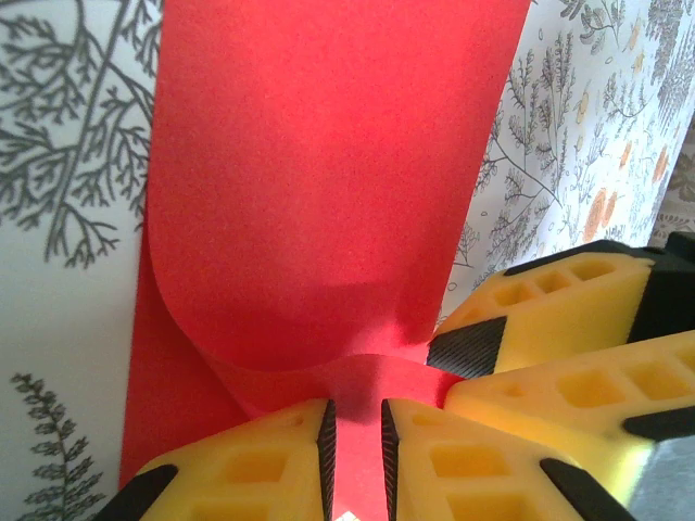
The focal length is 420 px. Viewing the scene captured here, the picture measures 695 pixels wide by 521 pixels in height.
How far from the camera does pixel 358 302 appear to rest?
0.338 feet

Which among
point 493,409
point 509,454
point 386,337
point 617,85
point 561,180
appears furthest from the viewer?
point 617,85

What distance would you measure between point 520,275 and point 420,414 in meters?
0.068

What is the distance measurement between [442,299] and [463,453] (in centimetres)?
7.0

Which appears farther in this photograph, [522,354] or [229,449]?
[522,354]

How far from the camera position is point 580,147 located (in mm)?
206

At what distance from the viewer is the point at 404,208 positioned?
10.5cm

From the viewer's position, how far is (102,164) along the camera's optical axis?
0.054 meters

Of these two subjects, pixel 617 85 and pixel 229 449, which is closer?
pixel 229 449

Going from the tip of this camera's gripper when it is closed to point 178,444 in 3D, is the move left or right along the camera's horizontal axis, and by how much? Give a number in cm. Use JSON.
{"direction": "left", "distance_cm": 3.3}

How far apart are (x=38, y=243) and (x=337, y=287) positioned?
0.057 m

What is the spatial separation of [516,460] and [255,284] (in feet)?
0.171

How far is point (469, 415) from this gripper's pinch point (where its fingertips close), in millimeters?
25

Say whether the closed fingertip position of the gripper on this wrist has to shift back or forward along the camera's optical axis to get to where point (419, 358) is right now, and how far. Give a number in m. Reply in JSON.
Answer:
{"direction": "forward", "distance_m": 0.045}

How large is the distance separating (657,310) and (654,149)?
1.081 feet

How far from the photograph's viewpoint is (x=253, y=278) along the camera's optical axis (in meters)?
0.078

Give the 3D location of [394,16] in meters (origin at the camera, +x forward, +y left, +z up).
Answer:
(0.084, -0.009, 0.049)

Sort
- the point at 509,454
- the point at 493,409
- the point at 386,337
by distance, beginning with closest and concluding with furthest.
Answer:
the point at 509,454 < the point at 493,409 < the point at 386,337

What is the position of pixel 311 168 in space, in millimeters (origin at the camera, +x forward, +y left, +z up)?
(80, 8, 17)

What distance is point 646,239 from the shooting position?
52.3 centimetres

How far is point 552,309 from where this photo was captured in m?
0.113

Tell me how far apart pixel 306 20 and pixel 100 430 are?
74 mm

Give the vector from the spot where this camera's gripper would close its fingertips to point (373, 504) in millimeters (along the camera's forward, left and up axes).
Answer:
(31, -5, -38)

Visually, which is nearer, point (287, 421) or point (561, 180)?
point (287, 421)

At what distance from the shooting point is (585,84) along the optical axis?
0.185 m

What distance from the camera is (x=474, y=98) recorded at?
11.5 centimetres

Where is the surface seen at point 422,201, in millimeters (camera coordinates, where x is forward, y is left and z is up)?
(110, -19, 16)
